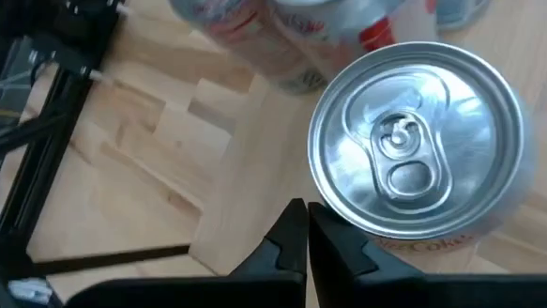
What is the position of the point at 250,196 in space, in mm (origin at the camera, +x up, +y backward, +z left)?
(-35, -248, 19)

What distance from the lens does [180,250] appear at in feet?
0.868

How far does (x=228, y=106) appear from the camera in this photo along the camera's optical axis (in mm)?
337

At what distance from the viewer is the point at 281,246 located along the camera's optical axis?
0.229 ft

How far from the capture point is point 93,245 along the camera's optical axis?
41.7cm

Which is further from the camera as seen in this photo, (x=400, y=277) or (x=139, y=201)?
(x=139, y=201)

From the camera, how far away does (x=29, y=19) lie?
1.356 feet

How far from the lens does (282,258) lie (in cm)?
6.4

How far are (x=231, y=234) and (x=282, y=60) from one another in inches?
5.67

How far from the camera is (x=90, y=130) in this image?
1.530 ft

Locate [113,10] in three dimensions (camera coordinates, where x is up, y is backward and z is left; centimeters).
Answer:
(21.5, -46.7, 24.0)

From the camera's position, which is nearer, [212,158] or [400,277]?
[400,277]

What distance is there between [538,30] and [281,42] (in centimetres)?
14.8

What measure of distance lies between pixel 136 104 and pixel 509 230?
0.426 m

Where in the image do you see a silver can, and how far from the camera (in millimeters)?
(417,155), 81 millimeters

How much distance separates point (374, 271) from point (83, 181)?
0.494 metres

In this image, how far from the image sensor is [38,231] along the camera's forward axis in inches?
19.44
